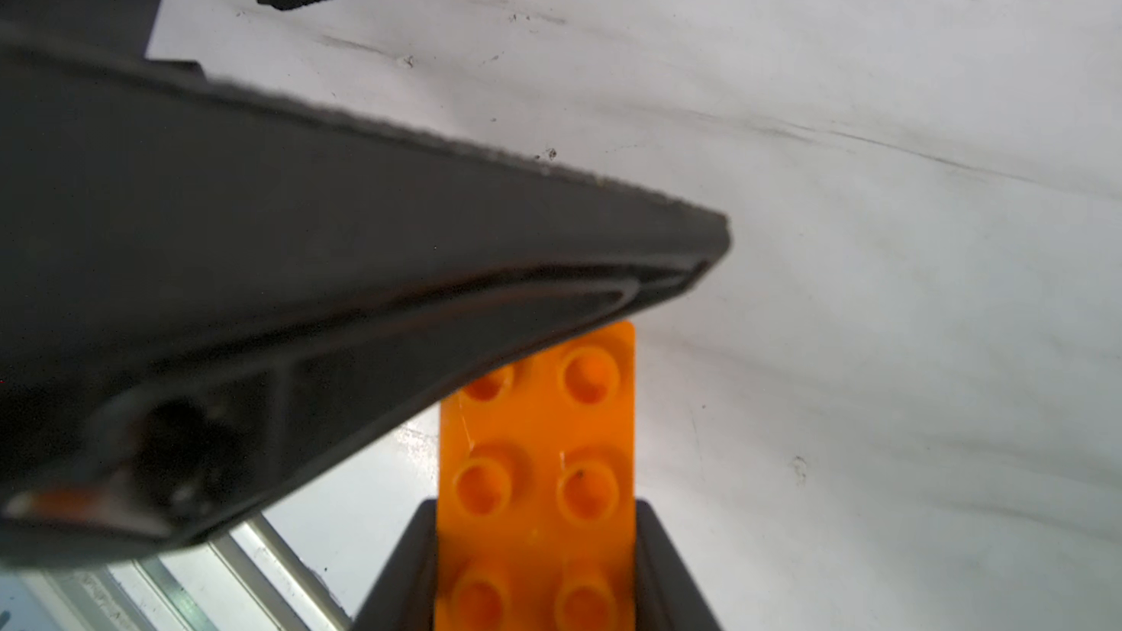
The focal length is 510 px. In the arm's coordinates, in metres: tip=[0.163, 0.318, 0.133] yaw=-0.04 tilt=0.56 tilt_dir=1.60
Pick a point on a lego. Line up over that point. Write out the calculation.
Lego: pixel (536, 436)
Where the gripper would land: (535, 540)
Error right in the image: about 0.001 m
Error up in the image: about 0.022 m
Image right, in the arm's axes = (cos(yaw), sin(yaw)) = (cos(-0.04), sin(-0.04)) = (0.999, -0.040)
Image up, in the arm's axes = (-sin(yaw), cos(yaw)) = (0.040, 0.999)
Move = error right * image right + error up * image up = 0.001 * (0.999, -0.040) + 0.022 * (0.040, 0.999) = (0.002, 0.022) m
New position = tip + move = (0.163, 0.318) + (0.002, 0.022) = (0.165, 0.340) m
Distance to move = sqrt(0.002^2 + 0.022^2) = 0.022 m
Lined up before the move (within 0.02 m)? 0.022 >= 0.02, so no
